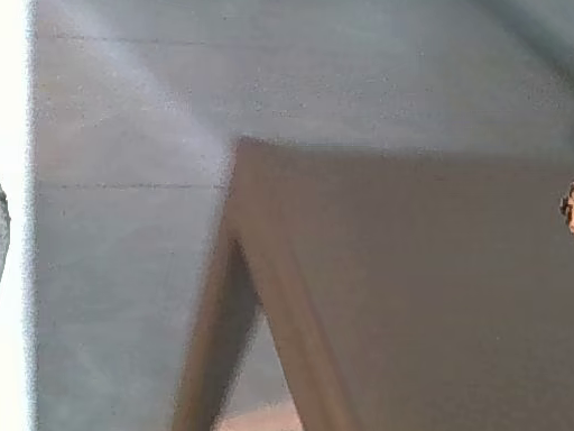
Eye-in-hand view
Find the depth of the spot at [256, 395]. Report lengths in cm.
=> about 103.1cm
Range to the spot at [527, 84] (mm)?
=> about 2067mm
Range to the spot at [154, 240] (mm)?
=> about 1236mm
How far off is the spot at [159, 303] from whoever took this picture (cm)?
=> about 112.4cm
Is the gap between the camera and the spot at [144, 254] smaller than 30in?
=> nope
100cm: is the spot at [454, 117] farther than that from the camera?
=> yep
